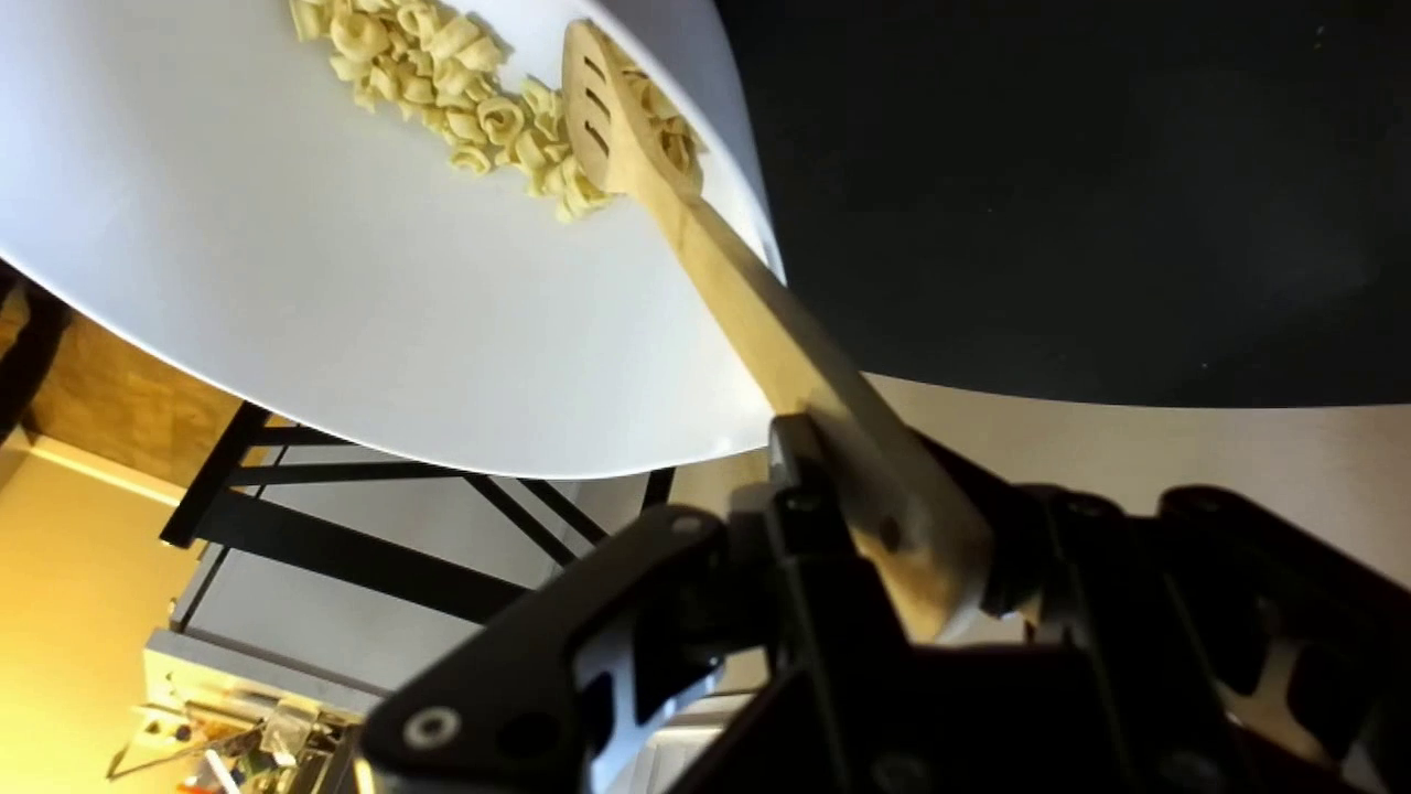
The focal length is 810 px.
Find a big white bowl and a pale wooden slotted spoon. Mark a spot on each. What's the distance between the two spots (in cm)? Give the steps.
Big white bowl: pixel (330, 298), depth: about 37.8 cm
Pale wooden slotted spoon: pixel (729, 259), depth: about 20.4 cm
Offset across the image: about 18.3 cm
Depth offset = 37.8 - 20.4 = 17.4 cm
Distance = sqrt(offset across the image^2 + depth offset^2) = sqrt(18.3^2 + 17.4^2) = 25.3 cm
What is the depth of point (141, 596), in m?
3.867
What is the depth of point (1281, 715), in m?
0.101
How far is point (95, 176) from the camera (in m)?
0.318
